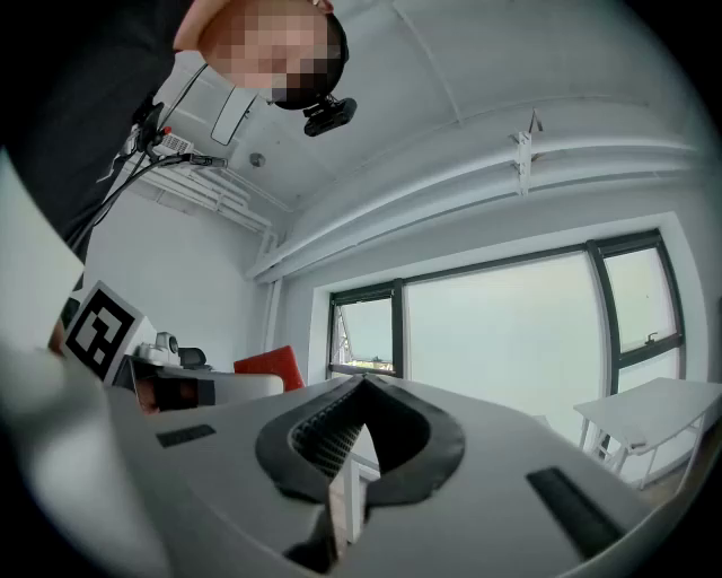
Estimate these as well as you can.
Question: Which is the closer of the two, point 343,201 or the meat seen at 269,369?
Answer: Comparing point 343,201 and the meat seen at 269,369, the smaller distance from the camera belongs to the meat seen at 269,369.

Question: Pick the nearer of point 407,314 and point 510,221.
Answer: The nearer to the camera, of point 407,314 and point 510,221, is point 510,221.

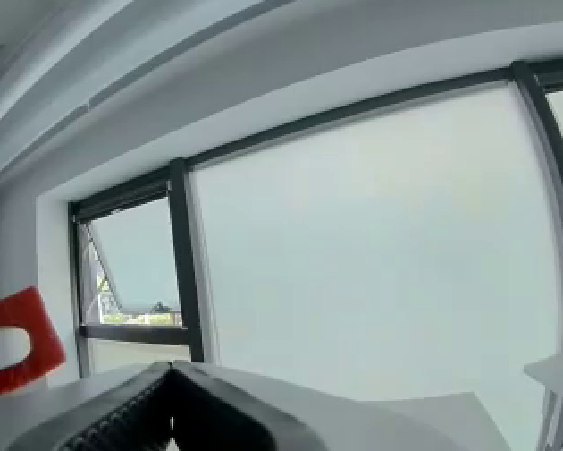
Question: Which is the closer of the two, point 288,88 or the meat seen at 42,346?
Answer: Comparing point 288,88 and the meat seen at 42,346, the smaller distance from the camera belongs to the meat seen at 42,346.

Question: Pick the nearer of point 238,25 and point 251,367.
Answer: The nearer to the camera, of point 238,25 and point 251,367, is point 238,25.

